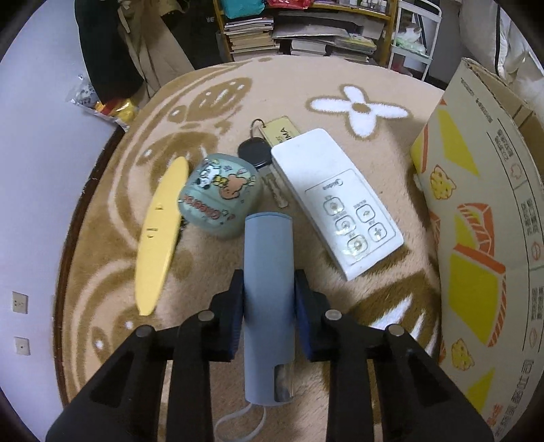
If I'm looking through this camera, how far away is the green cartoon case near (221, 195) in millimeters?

136

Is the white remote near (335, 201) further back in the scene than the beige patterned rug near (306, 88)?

no

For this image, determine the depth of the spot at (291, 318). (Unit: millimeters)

99

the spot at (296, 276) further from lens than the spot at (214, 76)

no

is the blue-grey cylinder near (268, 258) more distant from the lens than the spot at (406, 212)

no

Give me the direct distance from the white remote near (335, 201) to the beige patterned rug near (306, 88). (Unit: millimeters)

160

